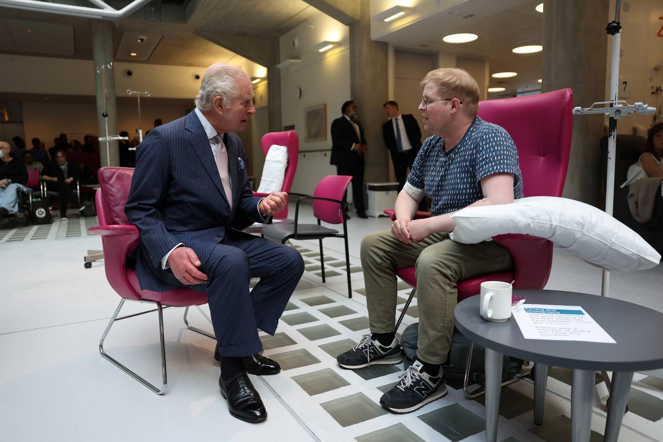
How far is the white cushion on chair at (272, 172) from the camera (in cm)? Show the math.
Edge pixels: (280, 145), (268, 193)
Real span ≈ 39.8 cm
Apparent span = sqrt((280 - 268)^2 + (193 - 145)^2) = 49 px
Focal length ≈ 470 px
Distance = focal length * real span / apparent span = 470 * 39.8 / 49 = 381.8 cm
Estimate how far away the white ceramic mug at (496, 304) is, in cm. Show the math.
Edge pixels: (496, 281), (496, 322)
Real span ≈ 10.7 cm
Apparent span = 322 - 281 = 41 px
Distance = focal length * real span / apparent span = 470 * 10.7 / 41 = 122.7 cm
